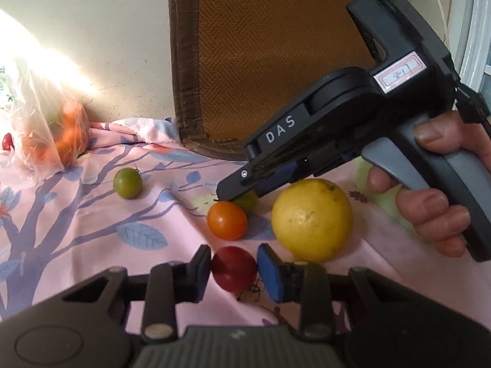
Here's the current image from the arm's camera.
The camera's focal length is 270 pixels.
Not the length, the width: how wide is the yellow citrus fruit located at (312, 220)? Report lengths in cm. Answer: 6.0 cm.
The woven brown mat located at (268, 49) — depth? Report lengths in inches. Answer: 13.8 in.
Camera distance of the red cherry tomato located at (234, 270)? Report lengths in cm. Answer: 13.6 cm.
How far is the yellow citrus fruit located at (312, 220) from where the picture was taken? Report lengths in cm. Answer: 17.6 cm.
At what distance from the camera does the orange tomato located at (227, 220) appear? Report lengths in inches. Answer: 7.8 in.
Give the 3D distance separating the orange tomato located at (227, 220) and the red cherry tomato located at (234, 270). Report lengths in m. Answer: 0.065 m.
